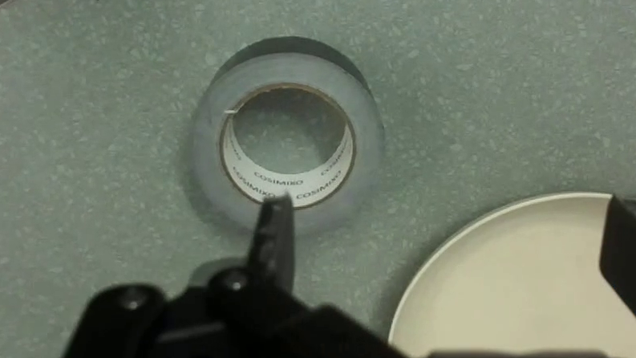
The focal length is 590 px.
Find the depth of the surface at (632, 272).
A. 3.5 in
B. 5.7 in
B.
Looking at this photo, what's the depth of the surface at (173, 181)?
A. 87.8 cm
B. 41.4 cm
B.
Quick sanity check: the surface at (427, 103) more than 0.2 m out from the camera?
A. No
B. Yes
B.
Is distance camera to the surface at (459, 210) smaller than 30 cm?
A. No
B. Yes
A.
